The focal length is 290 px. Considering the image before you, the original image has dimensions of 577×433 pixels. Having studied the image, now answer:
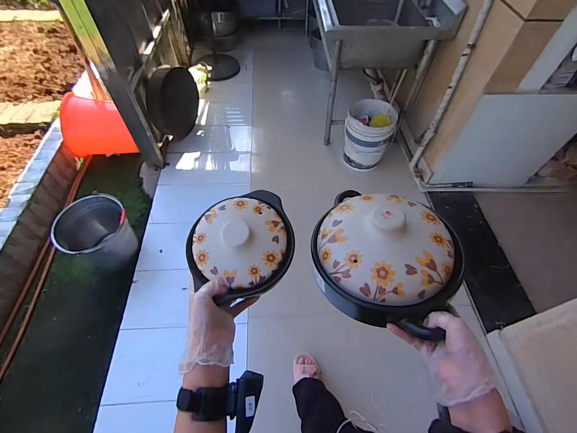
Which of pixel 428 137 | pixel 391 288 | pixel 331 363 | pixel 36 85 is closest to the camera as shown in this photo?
pixel 391 288

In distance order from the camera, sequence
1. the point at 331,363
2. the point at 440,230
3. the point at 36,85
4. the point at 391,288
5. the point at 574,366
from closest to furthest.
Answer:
1. the point at 391,288
2. the point at 440,230
3. the point at 574,366
4. the point at 331,363
5. the point at 36,85

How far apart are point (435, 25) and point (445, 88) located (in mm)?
326

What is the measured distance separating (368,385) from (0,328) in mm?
1686

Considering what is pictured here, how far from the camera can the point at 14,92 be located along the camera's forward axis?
2.004m

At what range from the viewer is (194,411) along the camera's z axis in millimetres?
358

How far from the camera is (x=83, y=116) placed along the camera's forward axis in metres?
1.776

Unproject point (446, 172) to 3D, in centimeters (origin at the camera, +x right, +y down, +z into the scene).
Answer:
(93.4, -26.1, 173.8)

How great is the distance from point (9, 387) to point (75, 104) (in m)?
1.467

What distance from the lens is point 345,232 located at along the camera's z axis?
489 millimetres

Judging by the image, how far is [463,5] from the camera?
4.670 feet

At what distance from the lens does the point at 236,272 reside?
0.437 meters

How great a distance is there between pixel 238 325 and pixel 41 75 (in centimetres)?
229.7

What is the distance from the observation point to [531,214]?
1.744 metres

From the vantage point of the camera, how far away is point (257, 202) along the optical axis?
19.12 inches

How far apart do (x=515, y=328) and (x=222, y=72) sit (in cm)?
256.6

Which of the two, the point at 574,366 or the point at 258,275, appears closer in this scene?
the point at 258,275

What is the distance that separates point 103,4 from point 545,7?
187.1 centimetres

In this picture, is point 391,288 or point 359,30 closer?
point 391,288

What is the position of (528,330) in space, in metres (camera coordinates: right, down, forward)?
(0.935, 0.444, 1.151)

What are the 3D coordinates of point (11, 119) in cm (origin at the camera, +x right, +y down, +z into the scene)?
(-175.2, -61.5, 186.8)

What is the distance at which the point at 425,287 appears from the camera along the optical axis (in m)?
0.431

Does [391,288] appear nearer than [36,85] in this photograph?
Yes
